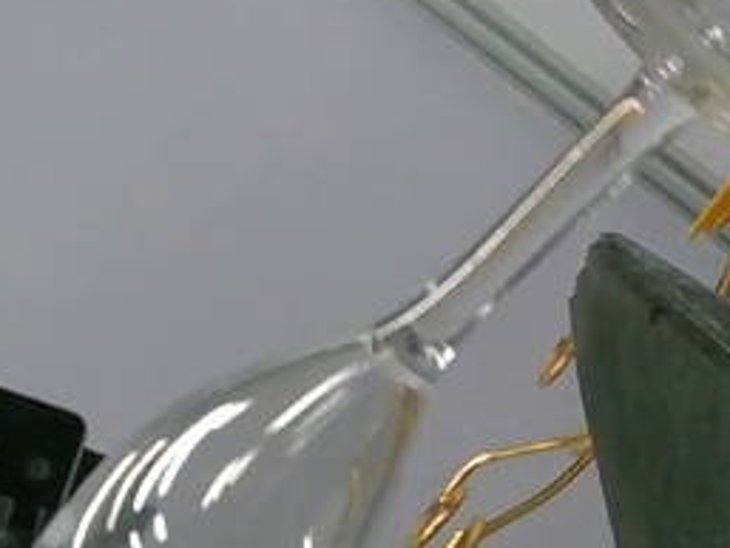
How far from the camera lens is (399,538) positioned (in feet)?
2.722

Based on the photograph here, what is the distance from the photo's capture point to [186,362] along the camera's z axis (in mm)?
840

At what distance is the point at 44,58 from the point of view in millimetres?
899

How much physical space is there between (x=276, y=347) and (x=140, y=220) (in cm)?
13.3

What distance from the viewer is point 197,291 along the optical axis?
85.8 centimetres

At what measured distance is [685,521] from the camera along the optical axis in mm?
115

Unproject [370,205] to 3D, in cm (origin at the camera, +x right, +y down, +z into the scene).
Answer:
(0.3, -5.2, 90.7)

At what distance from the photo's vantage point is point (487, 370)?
0.882m

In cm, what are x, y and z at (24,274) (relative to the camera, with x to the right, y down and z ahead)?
(-23.6, -0.1, 83.9)

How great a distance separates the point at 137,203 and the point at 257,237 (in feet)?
0.292

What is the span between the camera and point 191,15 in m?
0.935

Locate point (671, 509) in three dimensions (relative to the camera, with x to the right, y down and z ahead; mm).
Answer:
(28, 21, 118)

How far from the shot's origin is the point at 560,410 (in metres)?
0.882

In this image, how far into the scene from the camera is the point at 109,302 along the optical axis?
844 millimetres
